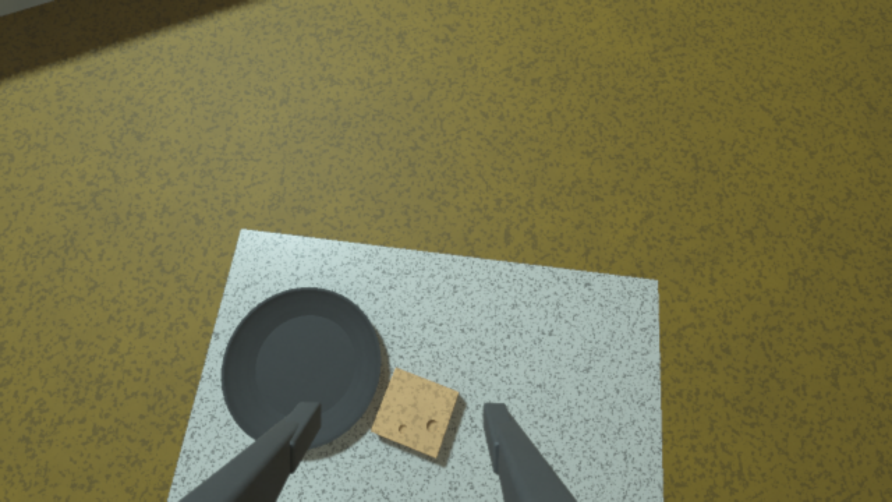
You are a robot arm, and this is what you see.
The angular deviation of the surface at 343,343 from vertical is 89°.
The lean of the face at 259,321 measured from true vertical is 63°.
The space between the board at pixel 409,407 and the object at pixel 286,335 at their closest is 9 mm.
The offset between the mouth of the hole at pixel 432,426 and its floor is 4 mm.
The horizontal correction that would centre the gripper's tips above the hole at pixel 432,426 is 37 mm.
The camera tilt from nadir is 16°.
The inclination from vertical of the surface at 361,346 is 66°.
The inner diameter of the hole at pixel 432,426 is 11 mm.
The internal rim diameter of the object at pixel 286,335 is 141 mm.
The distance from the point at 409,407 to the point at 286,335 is 138 mm.
